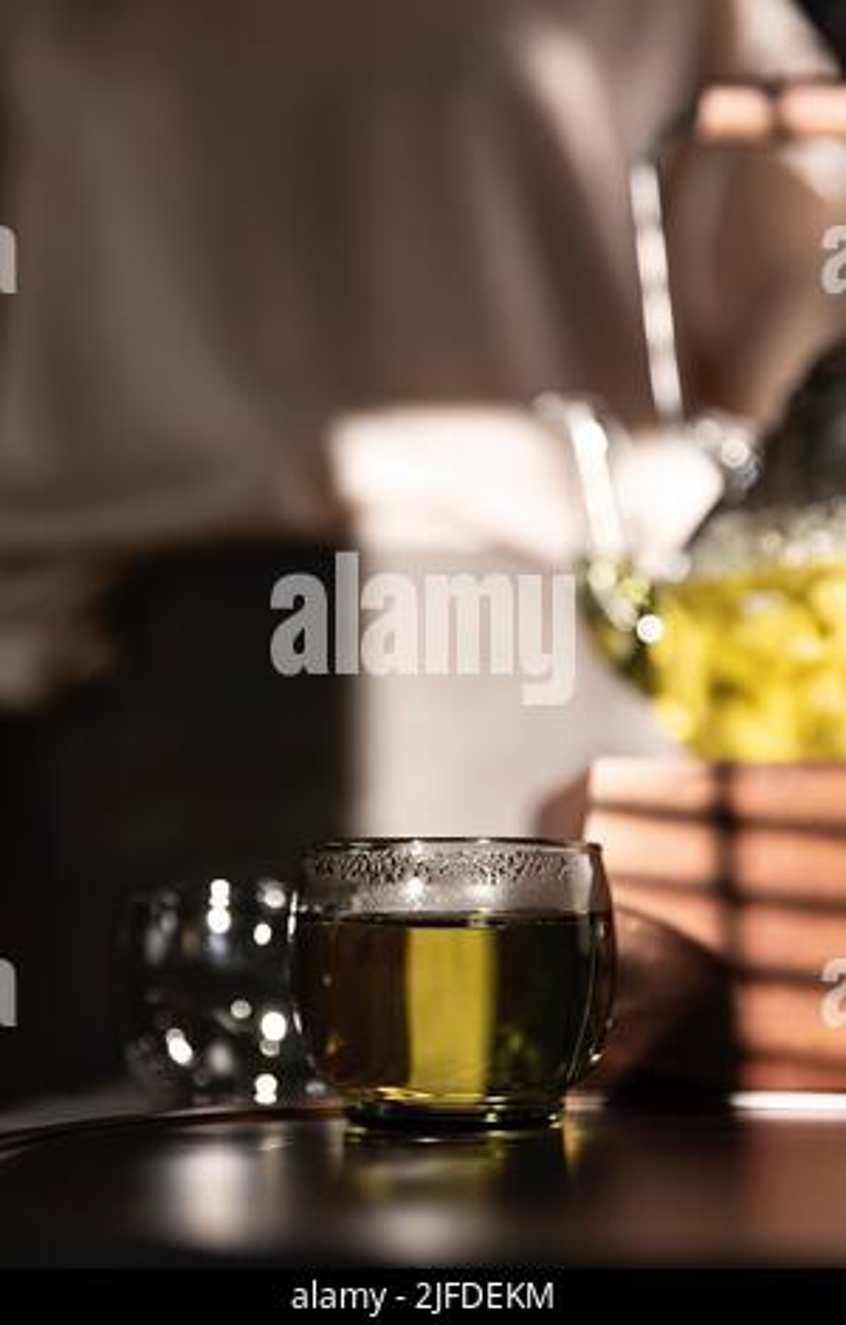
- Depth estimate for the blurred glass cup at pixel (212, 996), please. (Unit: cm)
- 109.4cm.
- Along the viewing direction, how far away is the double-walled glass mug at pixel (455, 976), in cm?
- 76.3cm.
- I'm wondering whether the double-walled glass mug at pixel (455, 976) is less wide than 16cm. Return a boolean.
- True
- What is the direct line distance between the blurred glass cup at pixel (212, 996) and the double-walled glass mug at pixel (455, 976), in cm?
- 34.1cm.
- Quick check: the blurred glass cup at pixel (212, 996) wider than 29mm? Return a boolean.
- True
